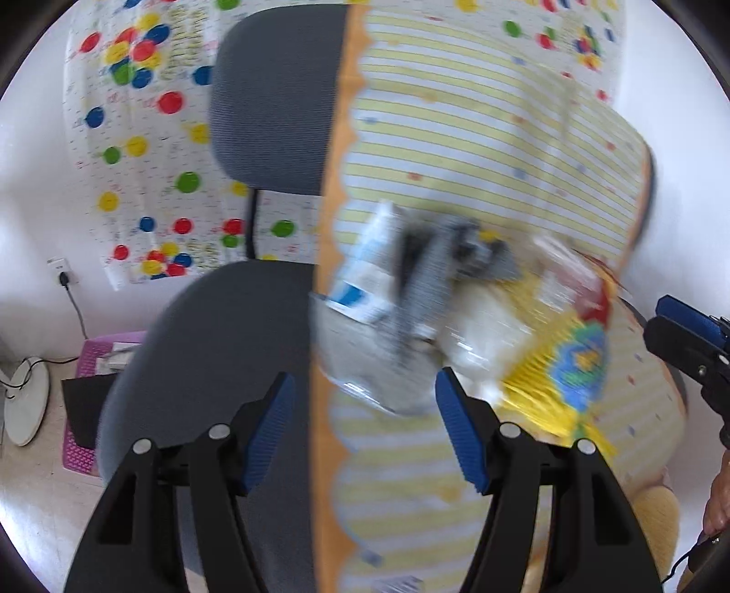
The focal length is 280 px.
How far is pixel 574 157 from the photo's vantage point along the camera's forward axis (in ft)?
0.895

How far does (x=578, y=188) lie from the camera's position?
11.84 inches

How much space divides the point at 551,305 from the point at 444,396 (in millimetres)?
202

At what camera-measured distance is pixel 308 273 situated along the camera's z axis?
1.037 feet

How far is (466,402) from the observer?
89 mm

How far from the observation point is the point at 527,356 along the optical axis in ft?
0.699

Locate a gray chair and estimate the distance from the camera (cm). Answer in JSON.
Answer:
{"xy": [273, 100], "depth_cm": 23.5}

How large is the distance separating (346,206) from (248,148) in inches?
5.36

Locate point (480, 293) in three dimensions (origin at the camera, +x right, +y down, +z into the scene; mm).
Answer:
(106, -12, 241)

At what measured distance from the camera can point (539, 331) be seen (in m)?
0.217

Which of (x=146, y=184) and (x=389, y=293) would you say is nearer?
(x=389, y=293)

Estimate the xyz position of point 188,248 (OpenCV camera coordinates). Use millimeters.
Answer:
(-369, -123, 498)

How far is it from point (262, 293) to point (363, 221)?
0.439ft

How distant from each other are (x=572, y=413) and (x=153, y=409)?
1.076ft

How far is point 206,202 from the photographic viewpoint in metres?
0.445

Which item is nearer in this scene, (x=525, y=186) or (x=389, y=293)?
(x=389, y=293)

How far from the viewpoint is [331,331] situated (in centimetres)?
25.1

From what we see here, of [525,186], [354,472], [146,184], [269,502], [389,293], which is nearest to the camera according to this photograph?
[269,502]
